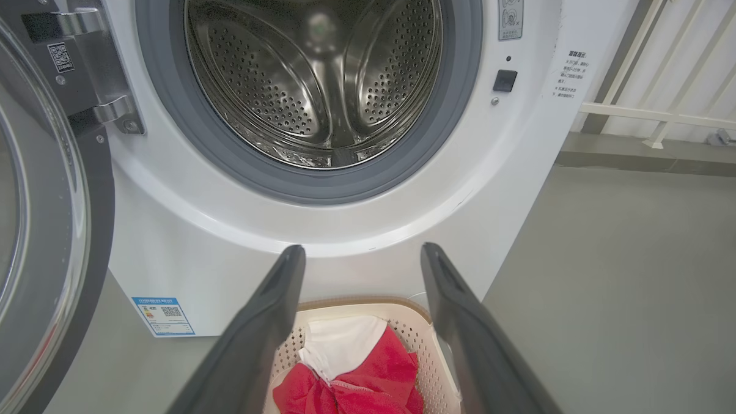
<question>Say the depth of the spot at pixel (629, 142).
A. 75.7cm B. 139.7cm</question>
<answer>B</answer>
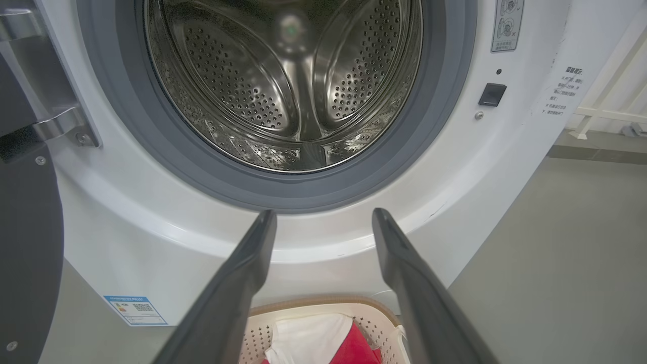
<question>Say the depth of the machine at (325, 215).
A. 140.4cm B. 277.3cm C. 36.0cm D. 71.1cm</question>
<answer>C</answer>
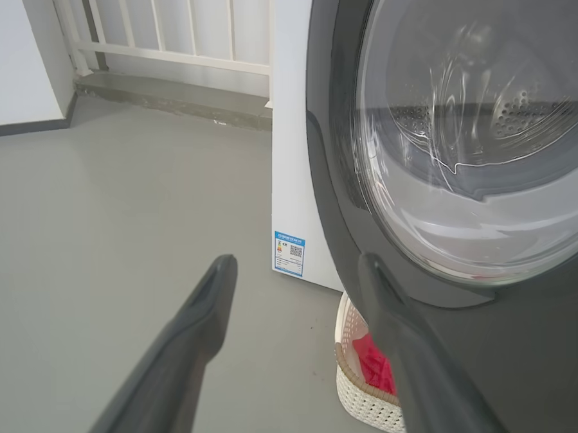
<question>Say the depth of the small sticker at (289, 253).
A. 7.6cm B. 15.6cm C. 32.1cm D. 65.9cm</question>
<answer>D</answer>
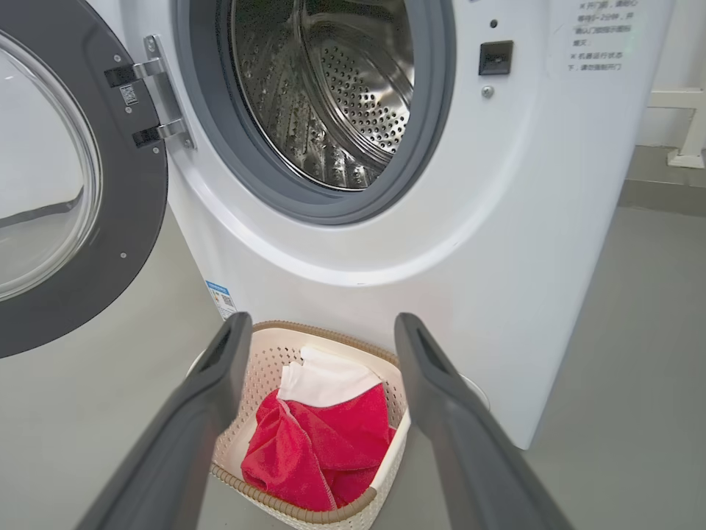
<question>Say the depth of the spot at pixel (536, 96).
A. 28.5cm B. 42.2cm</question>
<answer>A</answer>
